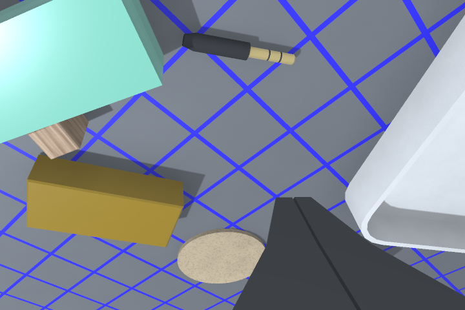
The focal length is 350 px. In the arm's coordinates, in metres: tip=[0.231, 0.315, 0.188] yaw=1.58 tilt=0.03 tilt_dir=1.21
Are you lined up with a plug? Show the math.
Plug: at (232, 48)
Spot straight below the gripper: (239, 59)
Error right in the picture ≈ -0.005 m
Error up in the picture ≈ 0.008 m
Picture right, in the arm's axes = (cos(yaw), sin(yaw)) = (cos(1.58), sin(1.58)) = (-0.009, 1.000)
Picture up, in the arm's axes = (-sin(yaw), cos(yaw)) = (-1.000, -0.009)
Move = error right * picture right + error up * picture up = -0.005 * (-0.009, 1.000) + 0.008 * (-1.000, -0.009) = (-0.008, -0.005) m
New position = tip + move = (0.231, 0.315) + (-0.008, -0.005) = (0.223, 0.310) m
Distance to move = sqrt((-0.008)^2 + (-0.005)^2) = 0.009 m
Lined up (within 0.02 m)? 0.009 < 0.02, so yes
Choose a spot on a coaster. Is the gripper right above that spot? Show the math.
Coaster: at (220, 256)
Spot straight below the gripper: (239, 59)
Error right in the picture ≈ -0.002 m
Error up in the picture ≈ -0.212 m
Picture right, in the arm's axes = (cos(yaw), sin(yaw)) = (cos(1.58), sin(1.58)) = (-0.009, 1.000)
Picture up, in the arm's axes = (-sin(yaw), cos(yaw)) = (-1.000, -0.009)
Move = error right * picture right + error up * picture up = -0.002 * (-0.009, 1.000) + (-0.212) * (-1.000, -0.009) = (0.212, 0.000) m
New position = tip + move = (0.231, 0.315) + (0.212, 0.000) = (0.443, 0.315) m
Distance to move = sqrt(0.212^2 + 0.000^2) = 0.212 m
Lined up (within 0.02 m)? 0.212 >= 0.02, so no
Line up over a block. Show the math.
Block: at (30, 72)
Spot straight below the gripper: (239, 59)
Error right in the picture ≈ -0.114 m
Error up in the picture ≈ 0.009 m, after correcting for the viewing angle (in raw pixels, the point is below the landing spot)
Picture right, in the arm's axes = (cos(yaw), sin(yaw)) = (cos(1.58), sin(1.58)) = (-0.009, 1.000)
Picture up, in the arm's axes = (-sin(yaw), cos(yaw)) = (-1.000, -0.009)
Move = error right * picture right + error up * picture up = -0.114 * (-0.009, 1.000) + 0.009 * (-1.000, -0.009) = (-0.008, -0.114) m
New position = tip + move = (0.231, 0.315) + (-0.008, -0.114) = (0.223, 0.201) m
Distance to move = sqrt((-0.008)^2 + (-0.114)^2) = 0.114 m
Lined up before the move (within 0.02 m)? 0.114 >= 0.02, so no
